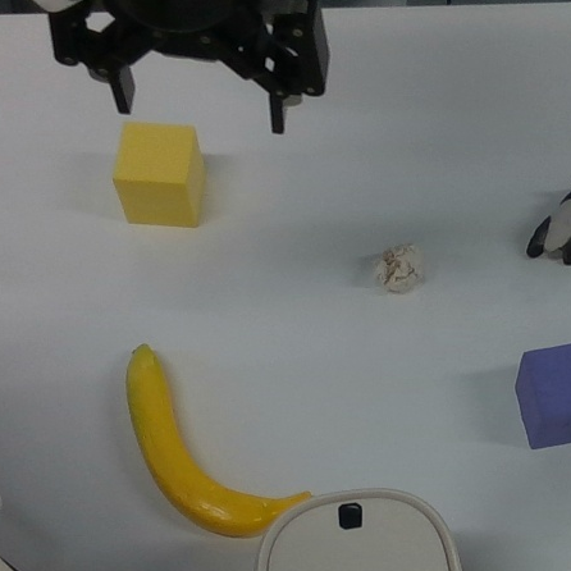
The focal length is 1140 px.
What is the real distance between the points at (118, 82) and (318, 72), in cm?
11.8
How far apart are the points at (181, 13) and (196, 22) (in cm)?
1.1
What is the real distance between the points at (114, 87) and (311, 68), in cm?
12.4
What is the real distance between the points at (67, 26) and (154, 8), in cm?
8.5
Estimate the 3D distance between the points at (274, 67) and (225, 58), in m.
0.041
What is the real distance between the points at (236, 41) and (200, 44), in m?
0.020
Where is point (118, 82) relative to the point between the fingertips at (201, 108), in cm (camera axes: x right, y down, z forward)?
-4.2, -0.6, -3.2
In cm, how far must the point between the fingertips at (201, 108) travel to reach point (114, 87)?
5.4
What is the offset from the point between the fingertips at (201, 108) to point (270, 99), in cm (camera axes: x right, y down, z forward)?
4.7, 0.4, -3.3
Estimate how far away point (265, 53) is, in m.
0.639
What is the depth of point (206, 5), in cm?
56.4
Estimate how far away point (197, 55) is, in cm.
63.2
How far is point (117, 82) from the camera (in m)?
0.662
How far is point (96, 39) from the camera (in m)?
0.647
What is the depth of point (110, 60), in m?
0.642
